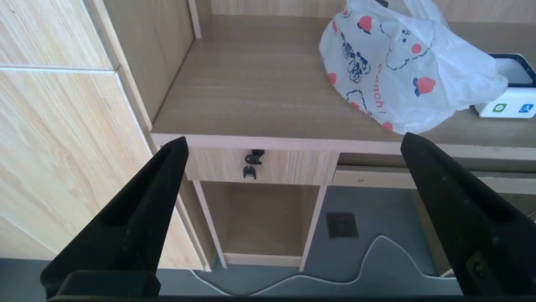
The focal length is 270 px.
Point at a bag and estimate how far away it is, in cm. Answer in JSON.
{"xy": [410, 74], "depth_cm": 36.6}
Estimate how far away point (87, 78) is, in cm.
38.4
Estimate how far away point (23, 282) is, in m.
0.947
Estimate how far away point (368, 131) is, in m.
0.465
